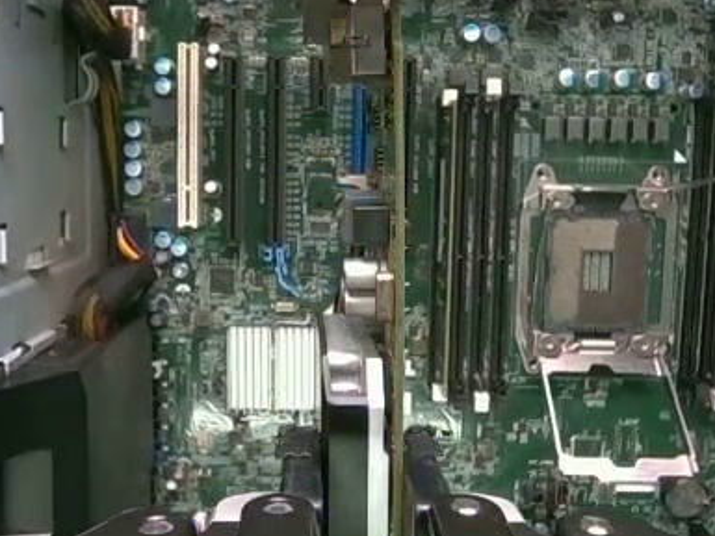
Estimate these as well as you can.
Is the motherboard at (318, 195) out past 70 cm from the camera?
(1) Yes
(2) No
(2)
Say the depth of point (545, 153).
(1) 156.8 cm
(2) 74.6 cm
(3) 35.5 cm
(3)
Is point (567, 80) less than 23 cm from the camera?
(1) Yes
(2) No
(2)
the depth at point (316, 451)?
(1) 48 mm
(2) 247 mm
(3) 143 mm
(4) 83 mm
(3)
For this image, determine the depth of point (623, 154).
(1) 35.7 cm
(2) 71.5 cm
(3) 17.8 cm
(1)
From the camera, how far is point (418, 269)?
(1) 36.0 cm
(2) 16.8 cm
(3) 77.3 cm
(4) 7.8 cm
(1)
